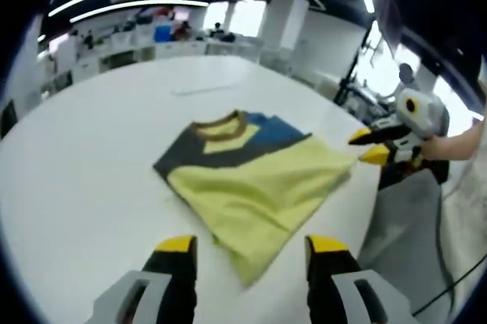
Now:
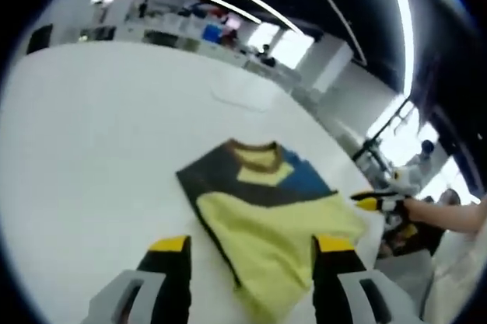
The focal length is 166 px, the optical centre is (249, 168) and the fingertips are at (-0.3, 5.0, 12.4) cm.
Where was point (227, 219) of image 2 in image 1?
[192, 185]
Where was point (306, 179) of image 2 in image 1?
[275, 131]
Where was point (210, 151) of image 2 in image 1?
[177, 138]
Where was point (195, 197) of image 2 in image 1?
[166, 177]
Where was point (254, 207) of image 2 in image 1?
[221, 169]
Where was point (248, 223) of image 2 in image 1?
[215, 184]
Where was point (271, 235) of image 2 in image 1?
[240, 189]
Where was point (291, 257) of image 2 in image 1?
[265, 205]
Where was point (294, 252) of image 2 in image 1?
[268, 198]
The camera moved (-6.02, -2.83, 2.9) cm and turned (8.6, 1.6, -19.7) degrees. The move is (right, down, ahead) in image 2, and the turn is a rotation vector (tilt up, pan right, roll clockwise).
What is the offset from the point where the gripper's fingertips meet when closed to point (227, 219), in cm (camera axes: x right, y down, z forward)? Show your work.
Match in image 1: (192, 185)
Lens distortion: small
Corrected for the turn = (192, 185) rotated by (-8.6, -1.6, 19.7) degrees = (179, 189)
Parallax in x = 179 - 227 = -48 px
Pixels from centre = 179 - 249 = -70 px
Depth = (focal length * move right - pixels from centre * move ahead) / parallax = (166 * (-6.02) - (-70) * 2.9) / (-48) = (-999.32 - (-203)) / (-48) = -796.32 / (-48) = 16.6 cm
Right of the camera ~ -2.4 cm
Down from the camera ~ 5.3 cm
Offset = (right, down, depth) - fingertips = (-2.4, 5.3, 16.6) - (-0.3, 5.0, 12.4) = (-2.1, 0.3, 4.2) cm
Is that point where the fingertips would close? no
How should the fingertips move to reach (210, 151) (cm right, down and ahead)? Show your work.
Match in image 1: (177, 138)
Lens distortion: too large to triangulate
Depth by eye ~ 24.4 cm
Right of the camera ~ -5.9 cm
Down from the camera ~ -2.4 cm
Offset = (right, down, depth) - fingertips = (-5.9, -2.4, 24.4) - (-0.3, 5.0, 12.4) = (-5.6, -7.4, 12.0) cm
Is that point where the fingertips would close? no
